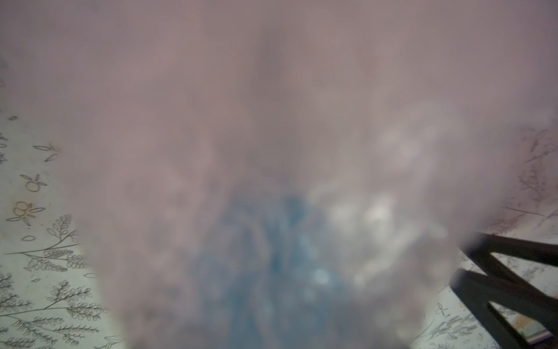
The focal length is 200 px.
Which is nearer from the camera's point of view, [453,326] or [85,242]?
[85,242]

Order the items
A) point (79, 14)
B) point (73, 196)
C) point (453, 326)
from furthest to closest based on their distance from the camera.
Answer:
point (453, 326) → point (73, 196) → point (79, 14)

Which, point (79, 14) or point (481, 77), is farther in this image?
point (481, 77)

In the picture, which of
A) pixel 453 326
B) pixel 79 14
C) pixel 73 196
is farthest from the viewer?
pixel 453 326

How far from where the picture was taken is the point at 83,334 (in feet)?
0.46

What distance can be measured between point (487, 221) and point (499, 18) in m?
0.15

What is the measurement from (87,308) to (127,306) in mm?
25

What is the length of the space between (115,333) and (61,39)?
177 mm

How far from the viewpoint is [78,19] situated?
9.2cm

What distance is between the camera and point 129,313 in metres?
0.14

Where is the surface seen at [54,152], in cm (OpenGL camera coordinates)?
(-12.0, 1.3, -10.6)

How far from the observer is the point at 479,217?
169 millimetres

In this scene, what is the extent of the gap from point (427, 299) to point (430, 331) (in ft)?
0.14

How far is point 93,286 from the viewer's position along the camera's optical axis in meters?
0.13

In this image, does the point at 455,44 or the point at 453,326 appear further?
the point at 453,326

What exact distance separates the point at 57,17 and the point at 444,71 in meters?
0.21

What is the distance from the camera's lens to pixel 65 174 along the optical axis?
0.11 m

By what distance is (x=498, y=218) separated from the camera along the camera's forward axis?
171mm

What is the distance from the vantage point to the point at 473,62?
0.13m

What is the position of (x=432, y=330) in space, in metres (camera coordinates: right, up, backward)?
(0.163, -0.147, -0.200)

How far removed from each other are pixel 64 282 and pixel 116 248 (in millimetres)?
40

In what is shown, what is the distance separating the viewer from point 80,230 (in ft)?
0.39

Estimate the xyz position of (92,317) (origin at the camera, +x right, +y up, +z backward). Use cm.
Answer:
(-12.7, -9.1, -13.6)
